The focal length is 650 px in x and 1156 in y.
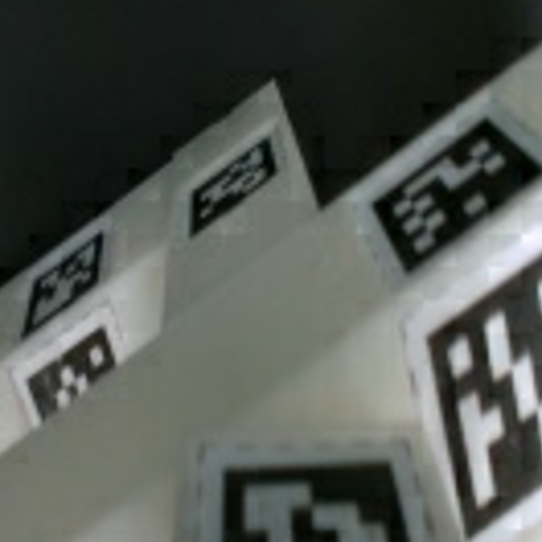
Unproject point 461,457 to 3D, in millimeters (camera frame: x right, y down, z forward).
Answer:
(29, 16, 97)

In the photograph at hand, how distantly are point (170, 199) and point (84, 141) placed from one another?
0.035 meters

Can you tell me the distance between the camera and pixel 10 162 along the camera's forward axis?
0.174 metres

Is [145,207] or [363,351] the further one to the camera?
[145,207]

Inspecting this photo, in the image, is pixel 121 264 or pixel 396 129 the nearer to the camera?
pixel 121 264

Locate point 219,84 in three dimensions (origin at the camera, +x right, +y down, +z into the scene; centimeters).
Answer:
(-1.4, -2.8, 17.6)

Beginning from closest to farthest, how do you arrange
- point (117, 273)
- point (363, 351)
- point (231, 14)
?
point (363, 351) < point (117, 273) < point (231, 14)

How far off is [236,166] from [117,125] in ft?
0.154

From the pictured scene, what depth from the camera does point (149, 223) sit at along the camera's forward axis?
0.150 metres

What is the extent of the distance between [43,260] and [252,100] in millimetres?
61

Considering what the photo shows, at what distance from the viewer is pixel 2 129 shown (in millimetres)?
172

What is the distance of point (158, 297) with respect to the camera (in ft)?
0.479

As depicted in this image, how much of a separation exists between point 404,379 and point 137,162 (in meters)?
0.104

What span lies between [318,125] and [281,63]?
0.047 ft

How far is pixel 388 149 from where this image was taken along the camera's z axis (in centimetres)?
18.5

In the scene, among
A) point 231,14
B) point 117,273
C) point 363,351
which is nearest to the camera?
point 363,351

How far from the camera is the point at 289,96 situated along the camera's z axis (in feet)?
0.586

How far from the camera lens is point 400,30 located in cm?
17.9

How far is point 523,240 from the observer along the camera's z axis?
9.3 centimetres

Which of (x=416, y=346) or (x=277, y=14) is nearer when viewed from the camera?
(x=416, y=346)

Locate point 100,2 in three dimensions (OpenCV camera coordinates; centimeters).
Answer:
(-4.4, -3.9, 16.9)

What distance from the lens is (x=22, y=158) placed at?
0.174m
